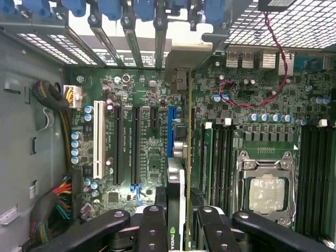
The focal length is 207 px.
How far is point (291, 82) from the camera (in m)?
0.25
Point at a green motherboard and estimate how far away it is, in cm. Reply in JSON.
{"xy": [149, 173], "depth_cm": 24.3}
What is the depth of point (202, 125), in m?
0.24
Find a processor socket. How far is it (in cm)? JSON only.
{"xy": [266, 191], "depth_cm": 24.6}
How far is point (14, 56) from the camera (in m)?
0.15
